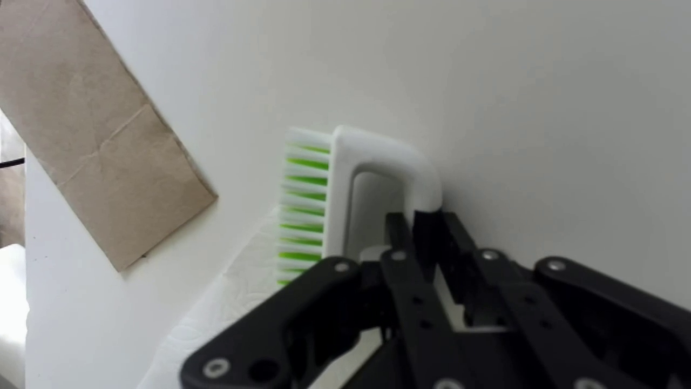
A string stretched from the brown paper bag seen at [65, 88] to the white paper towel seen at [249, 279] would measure 15.3 centimeters.
